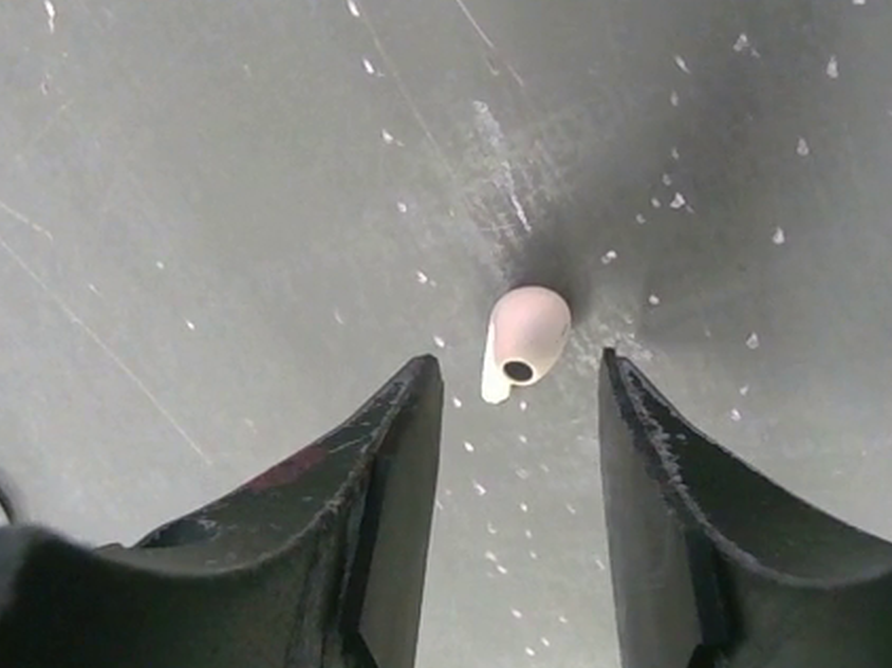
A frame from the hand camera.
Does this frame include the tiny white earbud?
yes

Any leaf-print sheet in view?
no

